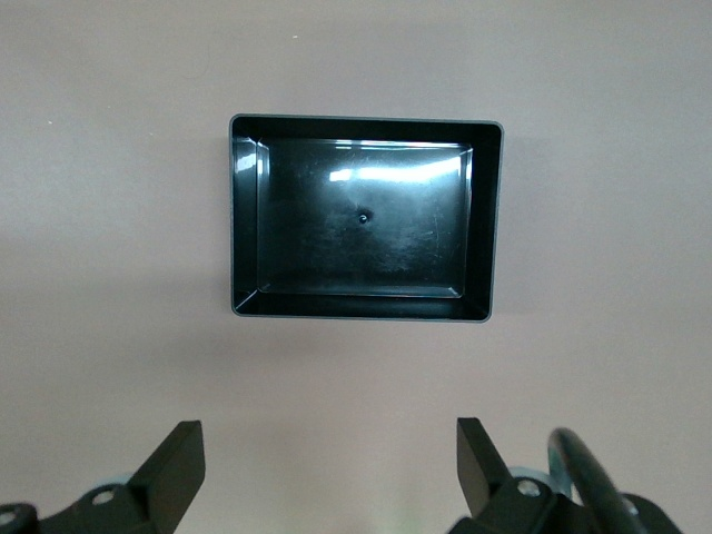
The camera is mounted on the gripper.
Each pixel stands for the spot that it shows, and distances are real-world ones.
what is distance between the point at column 503, row 102 and the point at column 324, row 480
Tell me briefly. Answer: Straight line: 24.5 inches.
At which pixel can you see the box, and how far away, in inches? Answer: column 483, row 224, 22.5 inches
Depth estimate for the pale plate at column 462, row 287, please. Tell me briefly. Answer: I can't see the pale plate here.
